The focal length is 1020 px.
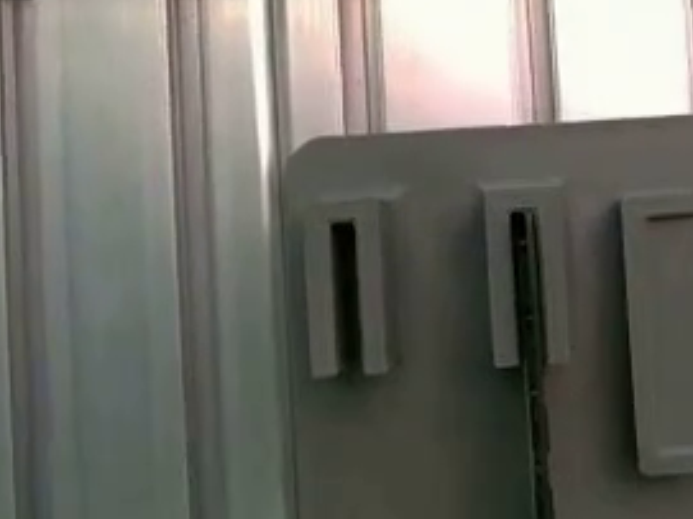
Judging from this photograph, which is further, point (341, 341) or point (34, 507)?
point (34, 507)

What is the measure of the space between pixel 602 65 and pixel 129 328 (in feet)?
0.40

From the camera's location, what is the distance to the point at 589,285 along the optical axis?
0.22 m

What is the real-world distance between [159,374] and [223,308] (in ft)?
0.07

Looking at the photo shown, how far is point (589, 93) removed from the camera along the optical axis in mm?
223

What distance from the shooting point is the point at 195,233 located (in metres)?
0.24

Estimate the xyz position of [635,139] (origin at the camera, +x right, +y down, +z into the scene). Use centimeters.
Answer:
(6.3, -2.6, 21.5)

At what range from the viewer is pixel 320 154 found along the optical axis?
0.743 ft

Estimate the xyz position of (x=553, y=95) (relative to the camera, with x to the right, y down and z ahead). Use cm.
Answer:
(4.7, -3.7, 22.5)

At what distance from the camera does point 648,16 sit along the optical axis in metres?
0.22

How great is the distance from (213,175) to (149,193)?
0.01m

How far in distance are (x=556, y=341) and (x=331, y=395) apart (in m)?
0.06

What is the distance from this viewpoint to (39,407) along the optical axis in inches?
9.62

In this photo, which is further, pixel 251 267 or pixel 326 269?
pixel 251 267

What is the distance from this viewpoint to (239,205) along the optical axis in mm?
236

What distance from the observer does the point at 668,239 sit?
0.21 meters

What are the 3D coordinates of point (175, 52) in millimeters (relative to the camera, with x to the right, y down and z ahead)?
(-39, -48, 239)

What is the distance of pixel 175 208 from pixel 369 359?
6.4 cm

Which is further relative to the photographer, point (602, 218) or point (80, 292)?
point (80, 292)

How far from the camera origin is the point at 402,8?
229mm

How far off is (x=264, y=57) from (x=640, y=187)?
90mm
